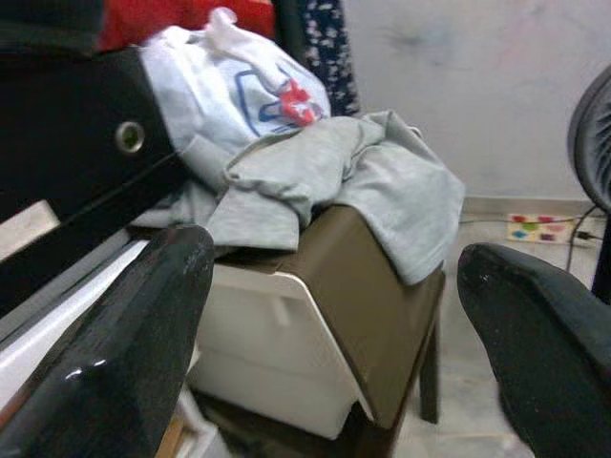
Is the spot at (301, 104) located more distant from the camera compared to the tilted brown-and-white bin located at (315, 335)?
yes
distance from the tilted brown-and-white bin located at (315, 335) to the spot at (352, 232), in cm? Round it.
10 centimeters
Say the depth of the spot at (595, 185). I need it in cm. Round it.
51 centimeters
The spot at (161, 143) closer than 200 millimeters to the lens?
no
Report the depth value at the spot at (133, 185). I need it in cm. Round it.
36 centimeters
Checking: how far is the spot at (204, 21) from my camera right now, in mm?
498 millimeters
